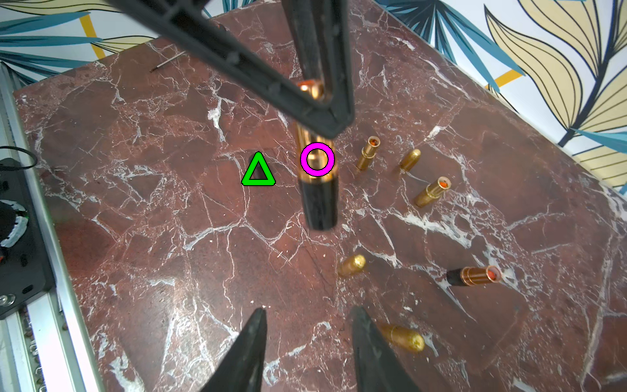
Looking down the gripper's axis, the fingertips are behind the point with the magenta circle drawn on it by 30 millimeters.
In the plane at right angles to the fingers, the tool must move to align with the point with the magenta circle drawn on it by 3 millimeters to the right and 57 millimeters up.
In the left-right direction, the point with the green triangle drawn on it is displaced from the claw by 68 millimeters to the left.
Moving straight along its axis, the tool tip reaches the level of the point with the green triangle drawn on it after 213 millimeters.
